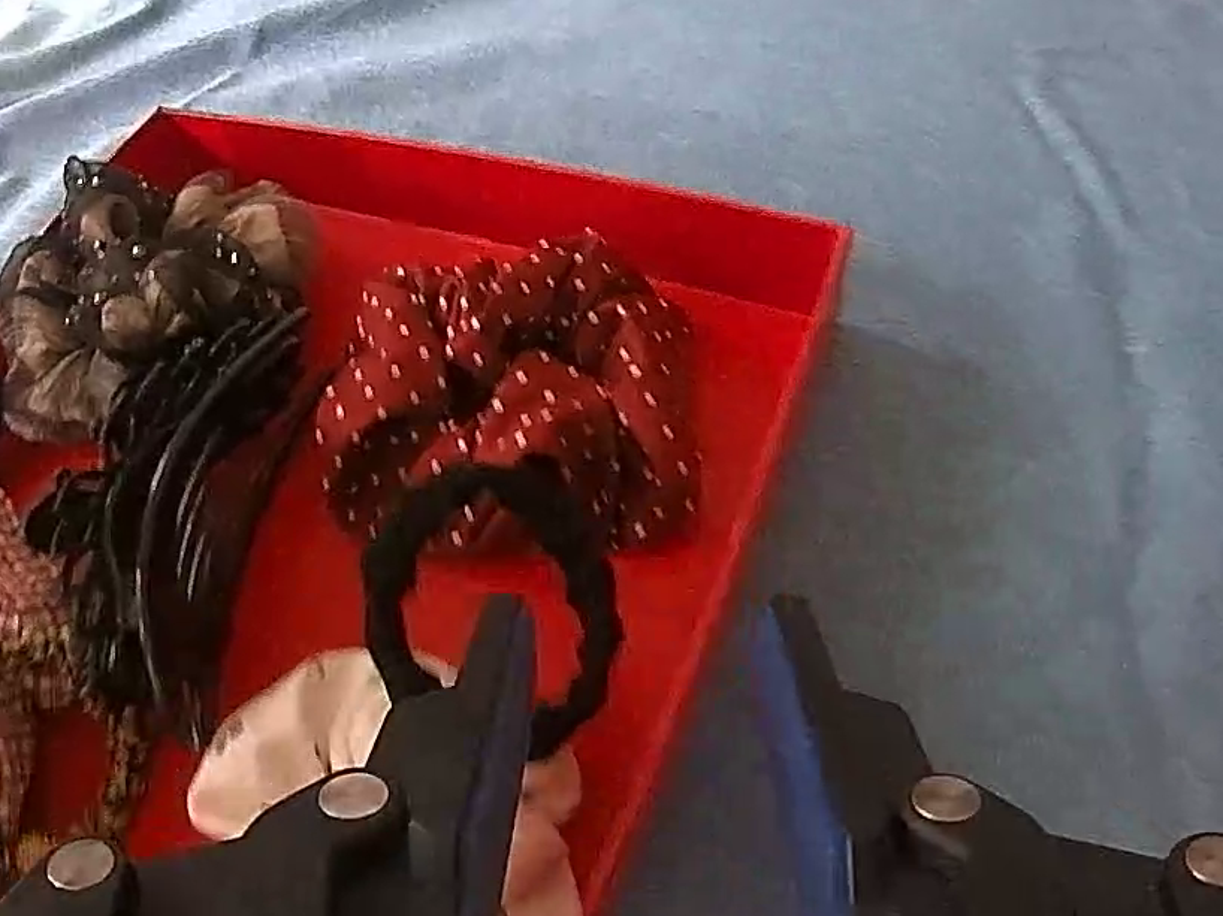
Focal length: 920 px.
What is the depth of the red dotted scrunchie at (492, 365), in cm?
20.9
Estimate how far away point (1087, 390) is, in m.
0.22
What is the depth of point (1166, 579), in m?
0.19
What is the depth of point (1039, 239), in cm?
25.1
